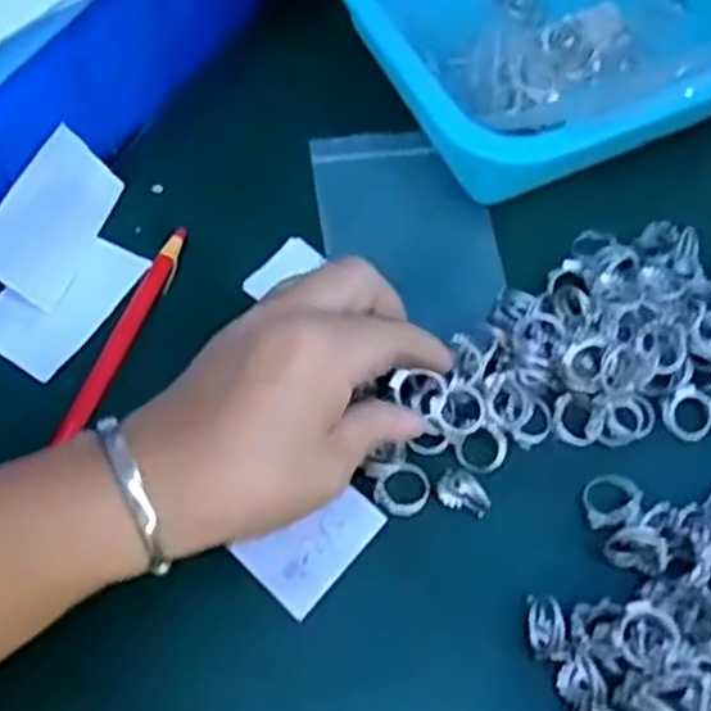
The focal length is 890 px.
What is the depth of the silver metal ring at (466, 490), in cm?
35.3
